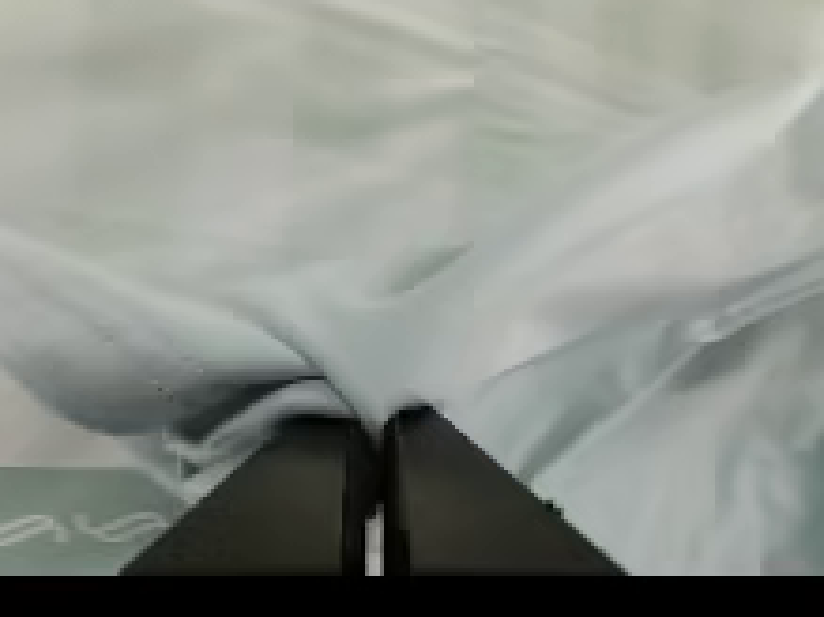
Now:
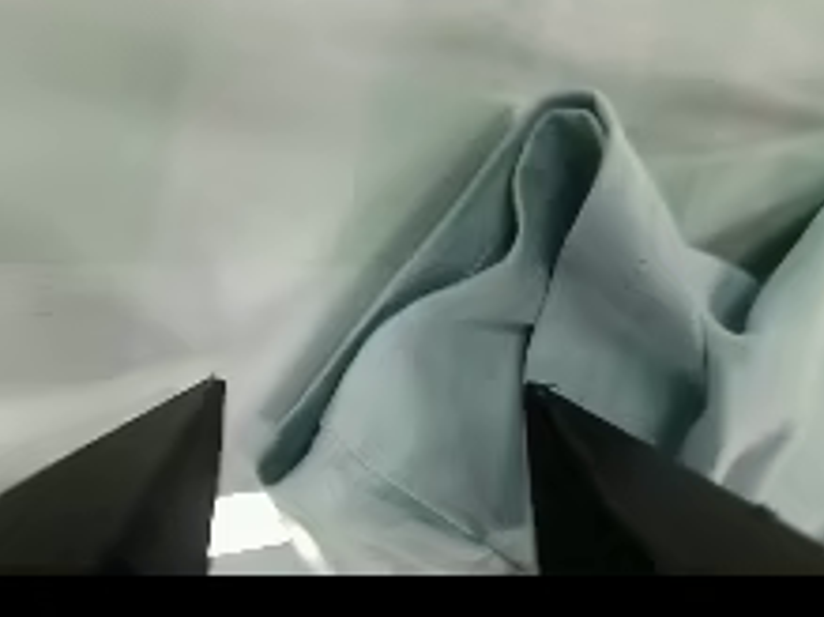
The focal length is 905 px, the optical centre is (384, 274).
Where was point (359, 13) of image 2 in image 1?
out of view
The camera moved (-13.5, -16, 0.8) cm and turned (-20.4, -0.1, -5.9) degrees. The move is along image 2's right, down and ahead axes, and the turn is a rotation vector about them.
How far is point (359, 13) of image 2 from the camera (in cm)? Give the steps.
In image 1: out of view, so can't triangulate
Depth ≈ 17.7 cm
